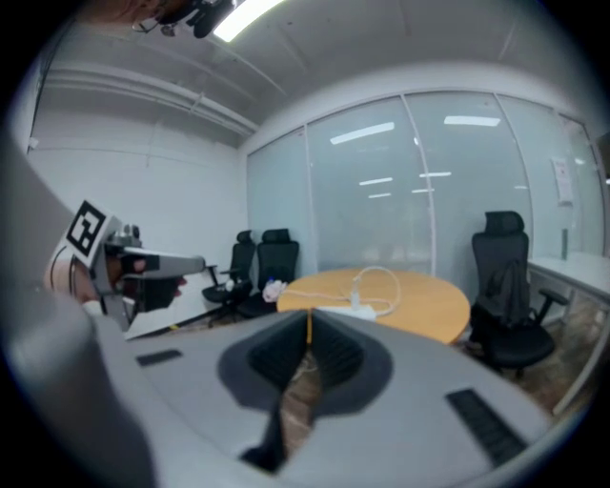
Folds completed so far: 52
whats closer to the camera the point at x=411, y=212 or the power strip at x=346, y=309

the power strip at x=346, y=309

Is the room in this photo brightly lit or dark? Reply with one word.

Bright

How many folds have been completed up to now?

52 folds

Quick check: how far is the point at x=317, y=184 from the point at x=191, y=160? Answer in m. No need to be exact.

approximately 1.76 meters

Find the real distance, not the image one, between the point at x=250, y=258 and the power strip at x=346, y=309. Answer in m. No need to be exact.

approximately 1.49 meters

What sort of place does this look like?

An office or meeting room

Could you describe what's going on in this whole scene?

A wide, fisheye view looks out over a grey gripper that seems to be holding some brown and dark material. Beyond it is a room with a round wooden table, black office chairs and frosted glass panels. On the left, a hand is holding another device with a black-and-white square marker on it.

